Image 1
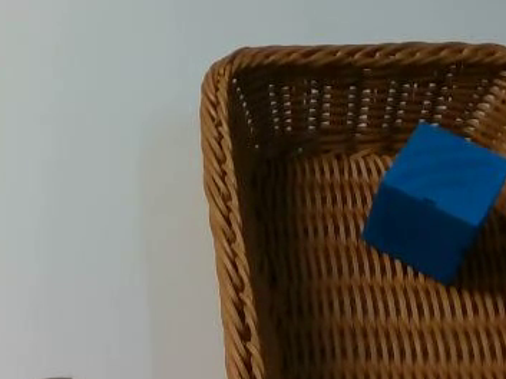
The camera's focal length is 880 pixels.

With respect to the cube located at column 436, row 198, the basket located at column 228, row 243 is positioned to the left in the frame.
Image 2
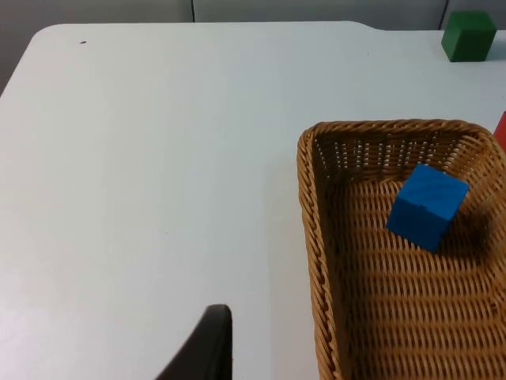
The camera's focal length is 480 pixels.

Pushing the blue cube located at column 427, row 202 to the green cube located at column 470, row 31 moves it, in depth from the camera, farther
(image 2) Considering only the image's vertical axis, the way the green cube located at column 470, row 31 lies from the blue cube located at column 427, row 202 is up.
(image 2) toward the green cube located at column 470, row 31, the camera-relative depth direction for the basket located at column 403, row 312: farther
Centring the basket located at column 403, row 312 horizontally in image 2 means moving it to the left.
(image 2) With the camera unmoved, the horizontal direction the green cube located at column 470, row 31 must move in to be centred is left.
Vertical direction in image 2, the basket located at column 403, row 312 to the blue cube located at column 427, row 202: up.
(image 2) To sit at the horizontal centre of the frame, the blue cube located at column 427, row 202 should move left.
